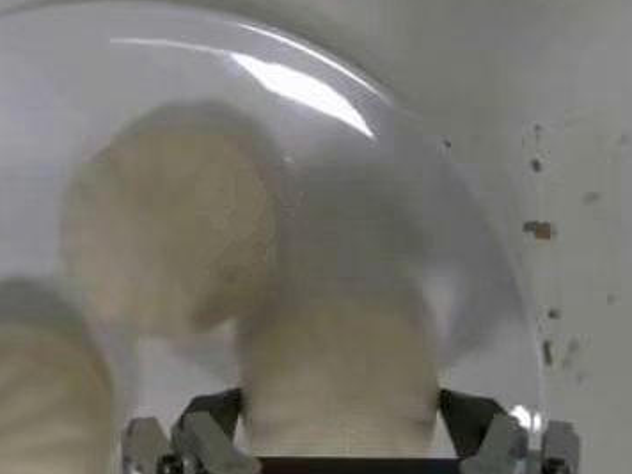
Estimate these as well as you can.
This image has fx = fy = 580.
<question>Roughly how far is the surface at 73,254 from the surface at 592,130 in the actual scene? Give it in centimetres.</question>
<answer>23.3</answer>
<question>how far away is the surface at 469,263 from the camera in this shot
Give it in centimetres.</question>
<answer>24.7</answer>
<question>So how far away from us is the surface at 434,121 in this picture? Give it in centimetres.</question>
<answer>26.0</answer>
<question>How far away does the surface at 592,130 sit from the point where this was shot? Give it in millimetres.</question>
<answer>271</answer>
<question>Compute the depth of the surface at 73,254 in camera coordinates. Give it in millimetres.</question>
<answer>222</answer>
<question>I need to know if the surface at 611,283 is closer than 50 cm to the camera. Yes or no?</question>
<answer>yes</answer>
